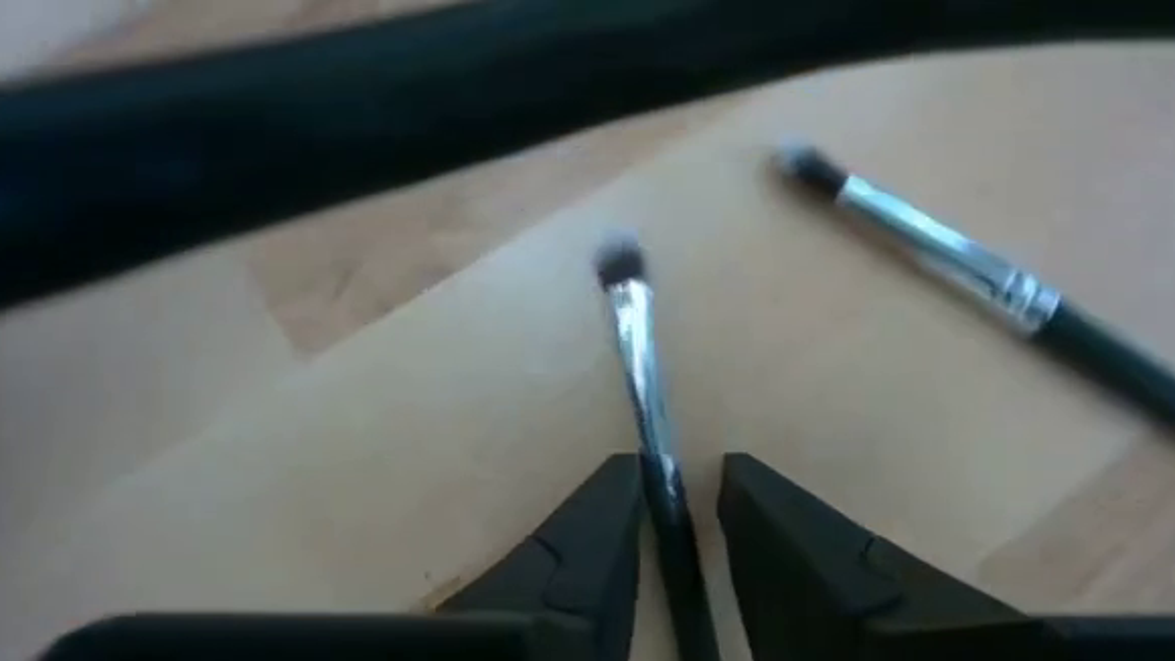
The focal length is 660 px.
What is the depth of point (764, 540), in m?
0.084
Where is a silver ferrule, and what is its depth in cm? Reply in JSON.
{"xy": [1011, 292], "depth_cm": 10.6}
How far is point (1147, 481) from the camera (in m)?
0.104
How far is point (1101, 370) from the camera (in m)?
0.104
